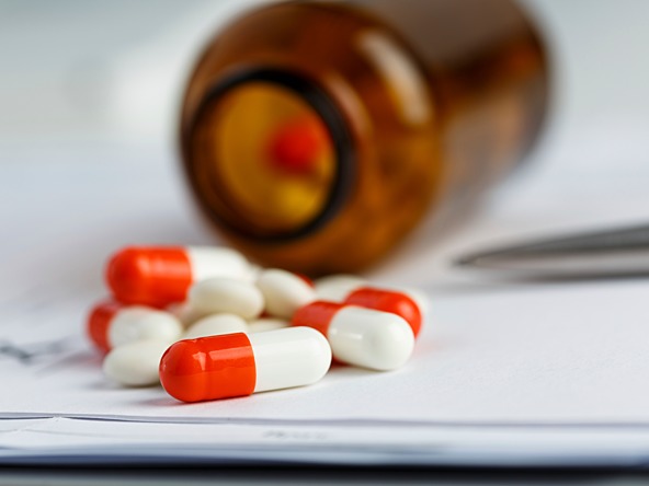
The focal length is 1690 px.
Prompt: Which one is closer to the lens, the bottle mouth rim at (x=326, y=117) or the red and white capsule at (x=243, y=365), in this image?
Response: The nearer one is the red and white capsule.

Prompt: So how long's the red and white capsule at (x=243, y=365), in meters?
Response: 0.018 m.

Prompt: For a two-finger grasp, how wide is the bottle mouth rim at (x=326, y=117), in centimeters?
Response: 2.5 cm, roughly.

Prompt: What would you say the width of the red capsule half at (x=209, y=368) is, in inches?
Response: About 0.3 in, judging by the image.

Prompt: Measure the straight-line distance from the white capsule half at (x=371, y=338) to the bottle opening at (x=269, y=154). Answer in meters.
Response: roughly 0.081 m

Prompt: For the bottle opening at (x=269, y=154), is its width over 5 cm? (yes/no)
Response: No

